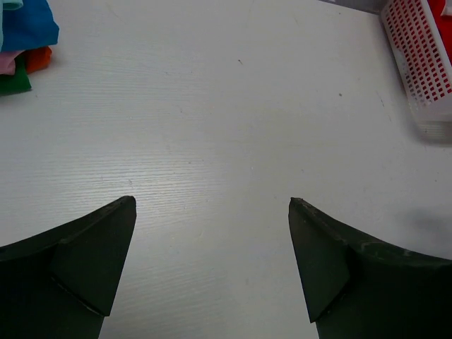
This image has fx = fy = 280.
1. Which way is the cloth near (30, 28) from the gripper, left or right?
left
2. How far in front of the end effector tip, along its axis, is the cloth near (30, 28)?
approx. 8.0 in
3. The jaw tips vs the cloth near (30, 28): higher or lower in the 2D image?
lower
